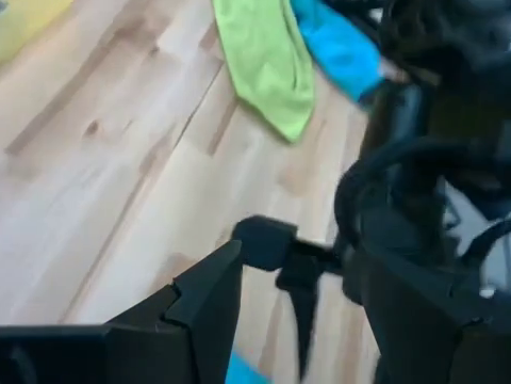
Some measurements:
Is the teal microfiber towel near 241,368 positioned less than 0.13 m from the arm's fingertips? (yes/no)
No.
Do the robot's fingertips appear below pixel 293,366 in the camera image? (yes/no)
No.
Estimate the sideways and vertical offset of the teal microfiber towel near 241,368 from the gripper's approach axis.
Left: 0.038 m, down: 0.220 m.
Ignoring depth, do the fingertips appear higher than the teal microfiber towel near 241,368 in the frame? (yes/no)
Yes.
